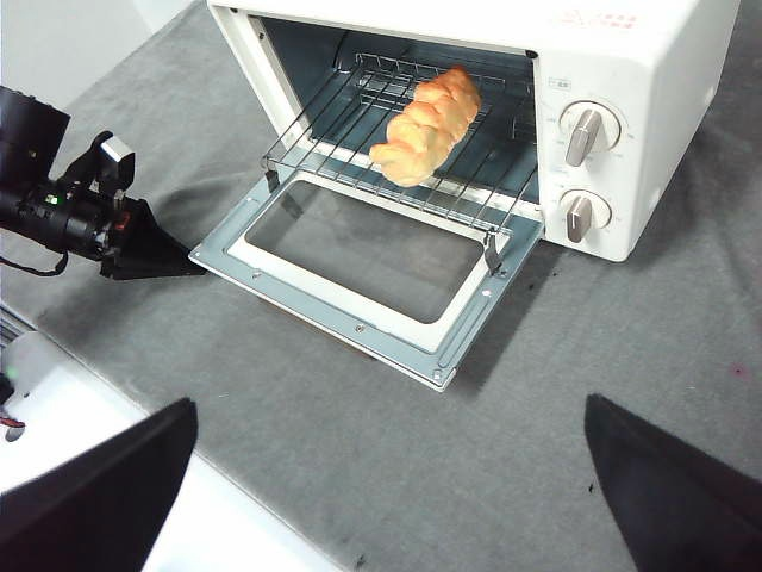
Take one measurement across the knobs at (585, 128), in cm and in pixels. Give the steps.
Actual span ≈ 3.3 cm
Opposite edges: (572, 105), (597, 150)
Span in the image = √((597 − 572)² + (150 − 105)²) = 51 px
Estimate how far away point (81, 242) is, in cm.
46.6
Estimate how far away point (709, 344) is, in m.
0.39
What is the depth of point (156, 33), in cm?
89.8
